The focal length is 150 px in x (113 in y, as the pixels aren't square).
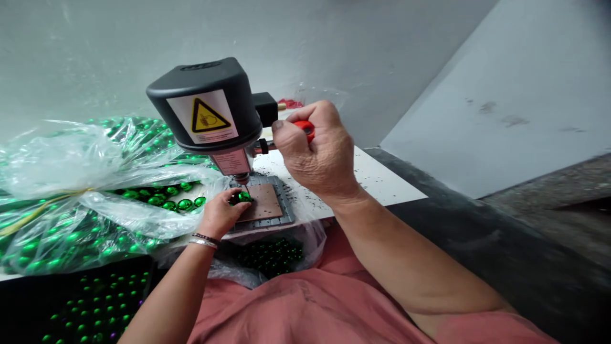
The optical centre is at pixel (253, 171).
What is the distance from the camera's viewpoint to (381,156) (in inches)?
53.90

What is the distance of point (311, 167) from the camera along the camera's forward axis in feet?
0.406

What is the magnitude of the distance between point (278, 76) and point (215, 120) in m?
0.827

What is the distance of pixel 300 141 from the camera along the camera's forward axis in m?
0.117

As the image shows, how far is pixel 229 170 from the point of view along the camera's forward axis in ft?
0.677

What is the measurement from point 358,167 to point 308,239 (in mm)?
296

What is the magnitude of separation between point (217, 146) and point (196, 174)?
283 millimetres

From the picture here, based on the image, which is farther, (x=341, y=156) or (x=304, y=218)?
(x=304, y=218)

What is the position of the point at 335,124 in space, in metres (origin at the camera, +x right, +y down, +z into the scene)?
(0.064, -0.049, 0.117)

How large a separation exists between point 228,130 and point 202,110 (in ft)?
0.087

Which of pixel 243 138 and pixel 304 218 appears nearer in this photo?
pixel 243 138

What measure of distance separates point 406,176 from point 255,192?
144.0 cm

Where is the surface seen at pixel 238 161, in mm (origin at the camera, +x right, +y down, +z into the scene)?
(-20, -18, 191)

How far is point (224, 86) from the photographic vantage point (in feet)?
0.342

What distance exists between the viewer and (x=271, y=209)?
32.9 cm

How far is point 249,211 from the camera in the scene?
33.2cm

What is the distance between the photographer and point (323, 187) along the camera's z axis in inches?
5.32

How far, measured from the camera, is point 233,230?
32.3 centimetres

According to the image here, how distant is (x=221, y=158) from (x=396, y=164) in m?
1.647

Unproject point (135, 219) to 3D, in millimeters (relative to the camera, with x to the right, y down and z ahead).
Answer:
(-245, 130, 306)
